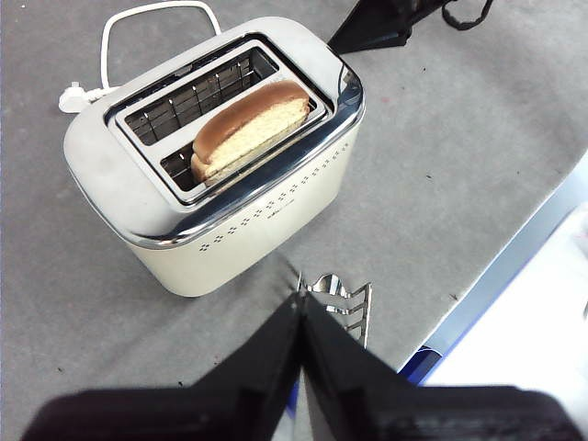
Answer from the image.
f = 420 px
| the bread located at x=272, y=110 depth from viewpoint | 0.317 m |
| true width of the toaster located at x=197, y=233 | 0.249 m |
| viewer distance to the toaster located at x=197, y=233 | 0.315 m |
